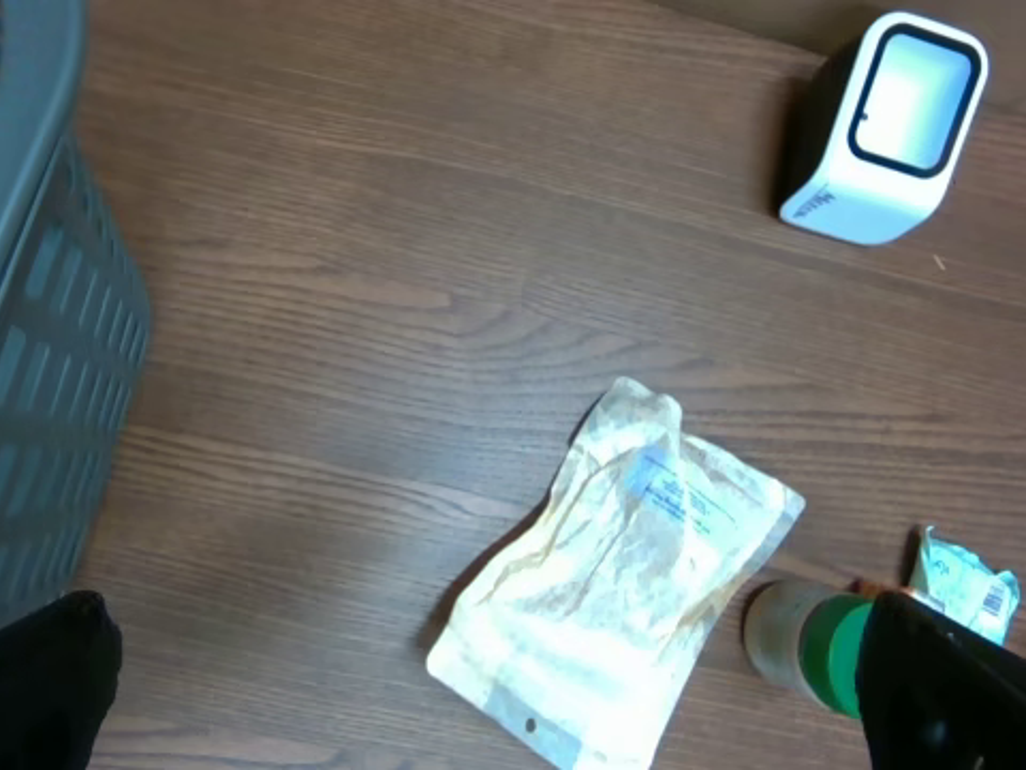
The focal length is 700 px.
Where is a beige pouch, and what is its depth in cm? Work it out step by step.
Location: (588, 610)
Edge pixels: (533, 525), (703, 645)
Span in the image = sqrt((703 - 533)**2 + (645 - 525)**2) = 208 px
Physical span ~ 12.3 cm
Depth = focal length * physical span / span in the image = 700 * 12.3 / 208 = 41.4 cm
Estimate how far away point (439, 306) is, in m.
0.45
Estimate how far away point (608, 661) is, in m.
0.41
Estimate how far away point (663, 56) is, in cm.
50.4
